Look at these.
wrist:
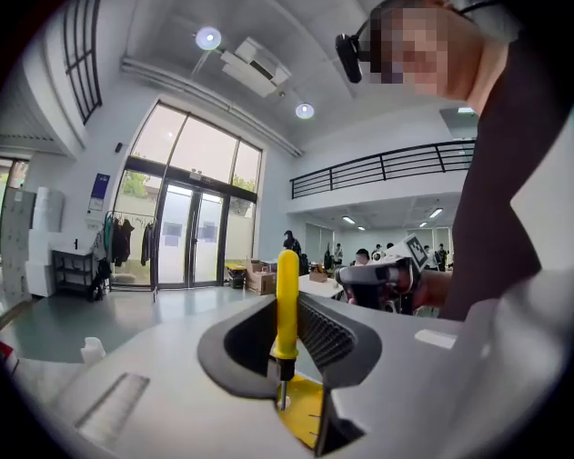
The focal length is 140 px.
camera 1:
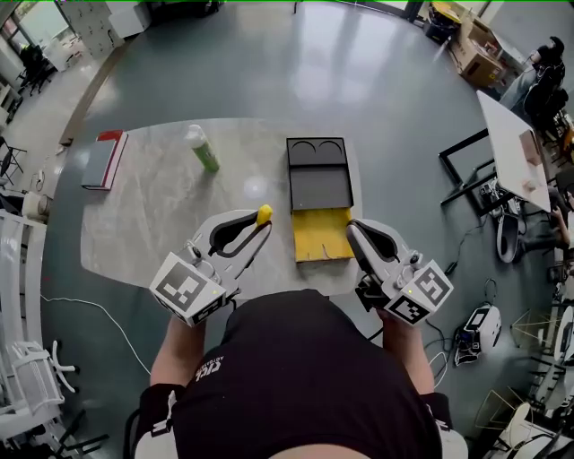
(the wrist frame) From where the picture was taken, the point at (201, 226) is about 2.99 metres away.
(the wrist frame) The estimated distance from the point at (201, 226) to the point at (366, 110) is 5.97 metres.
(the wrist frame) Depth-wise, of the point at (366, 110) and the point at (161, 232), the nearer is the point at (161, 232).
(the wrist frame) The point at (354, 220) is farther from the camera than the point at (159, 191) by 3.01 metres.
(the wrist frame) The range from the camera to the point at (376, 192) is 3.01 metres.
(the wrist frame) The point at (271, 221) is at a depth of 4.30 metres.
